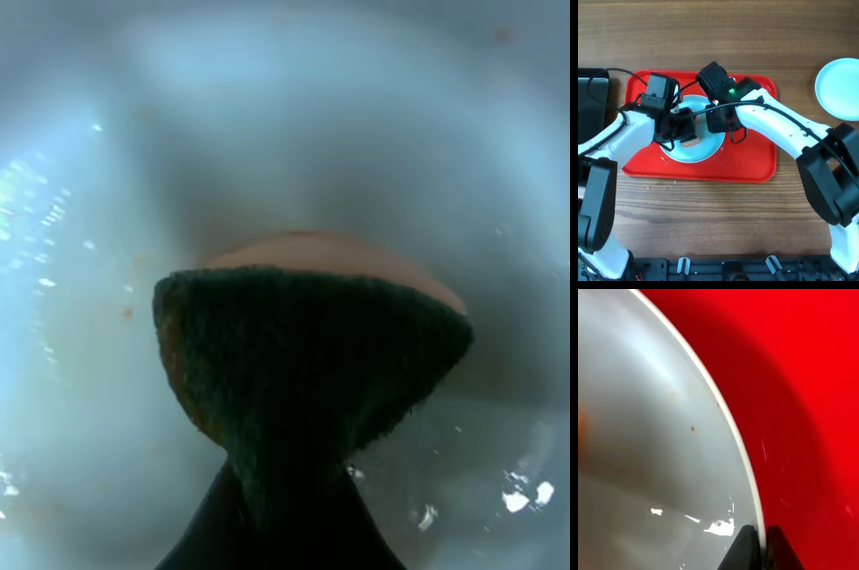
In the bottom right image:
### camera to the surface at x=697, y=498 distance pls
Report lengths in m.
about 0.109 metres

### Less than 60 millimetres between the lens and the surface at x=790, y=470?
no

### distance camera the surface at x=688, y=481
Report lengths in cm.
about 10.9 centimetres

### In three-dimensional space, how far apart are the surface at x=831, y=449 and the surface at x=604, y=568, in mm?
about 99 millimetres

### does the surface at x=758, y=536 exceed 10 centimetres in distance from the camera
no

